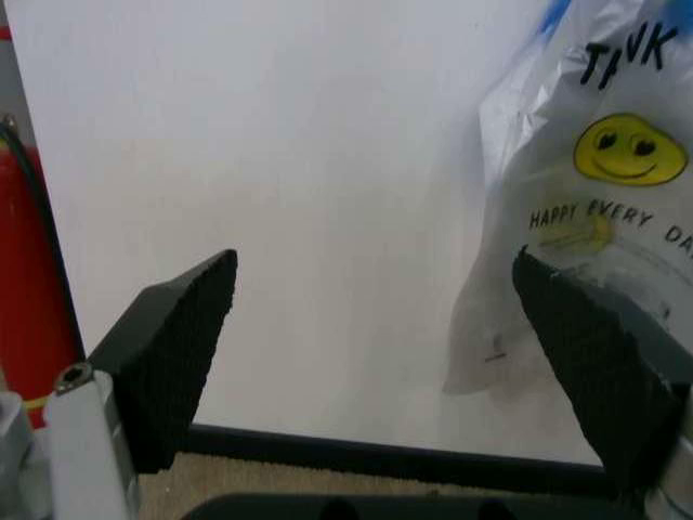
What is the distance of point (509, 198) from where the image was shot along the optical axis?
40.4cm

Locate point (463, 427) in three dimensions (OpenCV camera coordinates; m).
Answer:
(0.197, 0.208, 0.589)

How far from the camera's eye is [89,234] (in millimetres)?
570

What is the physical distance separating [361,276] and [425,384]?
0.173 metres

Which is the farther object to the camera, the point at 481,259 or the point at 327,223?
the point at 327,223

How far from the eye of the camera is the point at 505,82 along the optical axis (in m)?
0.393

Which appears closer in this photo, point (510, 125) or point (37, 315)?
point (510, 125)

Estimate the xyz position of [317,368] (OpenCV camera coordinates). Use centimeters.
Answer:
(-4.8, 13.4, 58.9)

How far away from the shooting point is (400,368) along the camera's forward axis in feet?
1.881

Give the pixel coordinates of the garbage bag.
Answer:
[585, 207]

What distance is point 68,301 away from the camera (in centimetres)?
61.9

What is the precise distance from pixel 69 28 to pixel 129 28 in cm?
8.9

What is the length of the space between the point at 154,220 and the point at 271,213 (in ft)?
0.630

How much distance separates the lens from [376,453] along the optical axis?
2.018 feet

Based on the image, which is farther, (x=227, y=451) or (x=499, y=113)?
(x=227, y=451)

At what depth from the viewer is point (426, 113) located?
1.544 feet

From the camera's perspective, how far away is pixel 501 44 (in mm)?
441

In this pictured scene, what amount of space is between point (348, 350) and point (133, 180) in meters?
0.389
